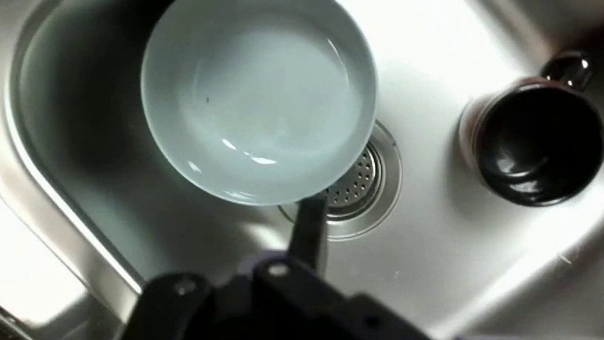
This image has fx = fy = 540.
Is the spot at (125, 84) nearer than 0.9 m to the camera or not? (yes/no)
yes
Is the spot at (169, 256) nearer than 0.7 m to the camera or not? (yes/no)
yes
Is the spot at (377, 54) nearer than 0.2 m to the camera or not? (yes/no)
no
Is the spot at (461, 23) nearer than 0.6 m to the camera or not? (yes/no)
yes
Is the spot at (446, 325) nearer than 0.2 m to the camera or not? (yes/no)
no
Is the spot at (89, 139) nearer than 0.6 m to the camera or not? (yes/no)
yes
